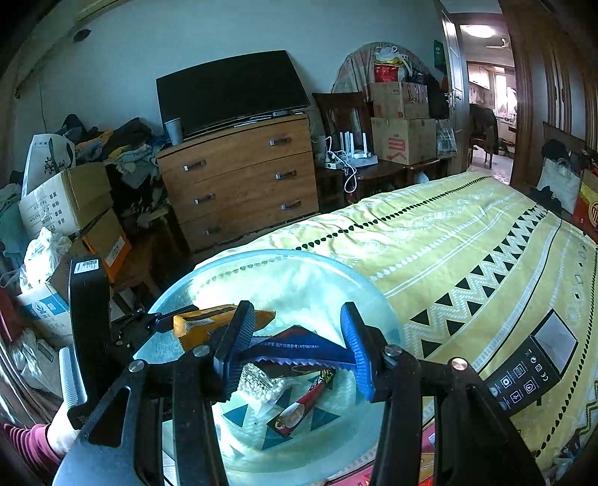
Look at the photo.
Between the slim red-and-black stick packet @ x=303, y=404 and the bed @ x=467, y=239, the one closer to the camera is the slim red-and-black stick packet.
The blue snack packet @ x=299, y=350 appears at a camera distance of 10.2cm.
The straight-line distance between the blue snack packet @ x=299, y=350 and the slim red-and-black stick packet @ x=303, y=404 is 22.8cm.
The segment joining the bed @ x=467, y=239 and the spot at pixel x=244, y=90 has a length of 127.0cm.
